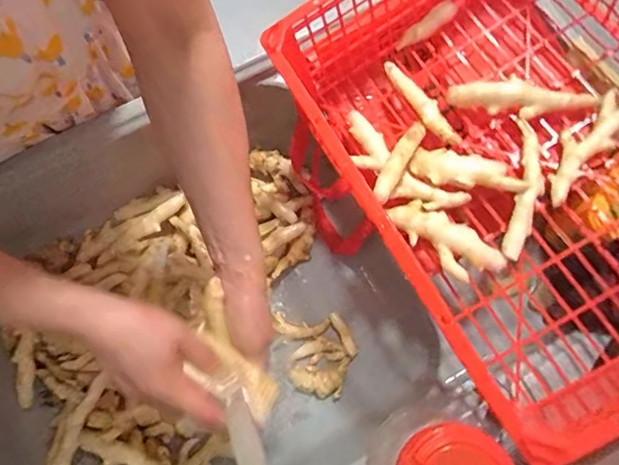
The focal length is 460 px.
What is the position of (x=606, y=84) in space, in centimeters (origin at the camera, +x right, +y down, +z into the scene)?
(30.5, -15.2, 47.2)

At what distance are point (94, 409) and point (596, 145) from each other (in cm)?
64.8

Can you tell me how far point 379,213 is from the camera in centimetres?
38.7

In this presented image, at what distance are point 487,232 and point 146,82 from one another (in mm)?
355

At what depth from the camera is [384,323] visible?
2.023ft

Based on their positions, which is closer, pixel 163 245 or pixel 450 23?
pixel 450 23

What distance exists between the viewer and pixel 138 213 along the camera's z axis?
2.140 feet

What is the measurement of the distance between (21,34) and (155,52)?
4.14 inches

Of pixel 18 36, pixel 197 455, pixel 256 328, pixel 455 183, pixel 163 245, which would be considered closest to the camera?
pixel 18 36

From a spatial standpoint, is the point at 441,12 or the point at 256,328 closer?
the point at 256,328

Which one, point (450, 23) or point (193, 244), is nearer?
point (450, 23)

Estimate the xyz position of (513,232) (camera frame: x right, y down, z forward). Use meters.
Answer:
(0.201, 0.000, 0.452)

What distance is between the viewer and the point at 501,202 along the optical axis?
473 millimetres

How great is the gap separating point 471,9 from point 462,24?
0.063 feet

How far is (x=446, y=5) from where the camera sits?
1.735 ft

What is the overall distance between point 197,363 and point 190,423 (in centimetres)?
26.4

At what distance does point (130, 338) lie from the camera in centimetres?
35.6

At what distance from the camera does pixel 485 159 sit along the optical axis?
0.488m

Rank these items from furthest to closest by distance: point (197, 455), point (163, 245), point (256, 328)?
point (163, 245) → point (197, 455) → point (256, 328)

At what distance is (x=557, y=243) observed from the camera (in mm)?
452

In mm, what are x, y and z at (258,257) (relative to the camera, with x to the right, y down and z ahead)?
(-48, 23, 425)

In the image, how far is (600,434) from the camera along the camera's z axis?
0.998ft

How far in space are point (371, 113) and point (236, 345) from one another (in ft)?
1.040
